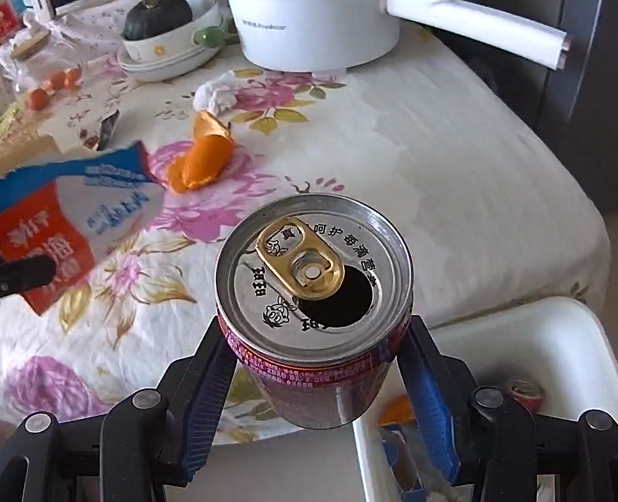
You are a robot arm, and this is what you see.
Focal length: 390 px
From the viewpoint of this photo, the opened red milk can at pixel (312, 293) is 9.1 centimetres away.
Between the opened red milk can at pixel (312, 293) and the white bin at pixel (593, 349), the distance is 30.2 centimetres.
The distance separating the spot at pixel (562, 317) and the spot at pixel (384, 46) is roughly 35.8 centimetres.
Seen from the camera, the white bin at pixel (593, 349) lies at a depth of 25.7 centimetres.
